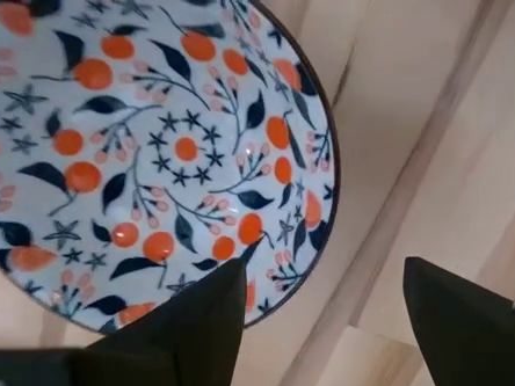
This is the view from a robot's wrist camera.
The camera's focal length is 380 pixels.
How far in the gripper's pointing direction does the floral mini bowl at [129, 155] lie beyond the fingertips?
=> 4.9cm
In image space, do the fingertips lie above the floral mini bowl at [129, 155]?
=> no
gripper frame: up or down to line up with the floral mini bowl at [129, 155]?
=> up
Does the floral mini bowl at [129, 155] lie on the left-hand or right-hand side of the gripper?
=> left
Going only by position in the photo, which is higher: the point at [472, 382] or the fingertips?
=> the fingertips
